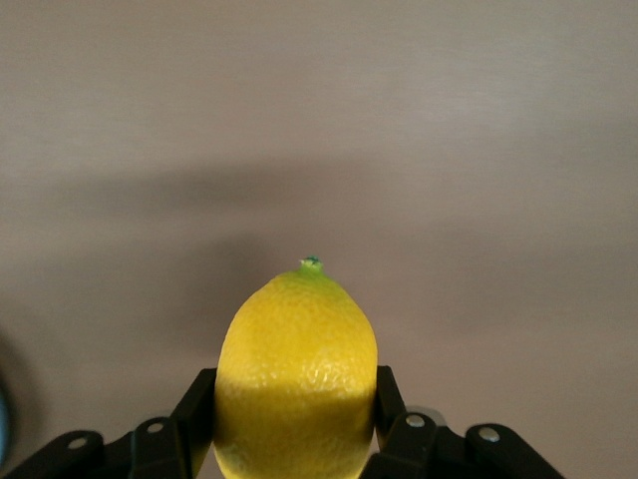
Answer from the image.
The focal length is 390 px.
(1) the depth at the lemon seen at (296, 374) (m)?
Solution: 0.118
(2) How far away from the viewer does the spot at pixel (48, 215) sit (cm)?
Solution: 28.1
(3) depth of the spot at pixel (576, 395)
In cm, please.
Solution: 29.8
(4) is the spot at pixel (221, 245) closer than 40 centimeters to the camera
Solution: Yes
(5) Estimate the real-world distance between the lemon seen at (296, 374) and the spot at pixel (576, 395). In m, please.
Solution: 0.285
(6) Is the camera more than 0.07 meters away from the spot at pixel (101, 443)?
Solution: Yes
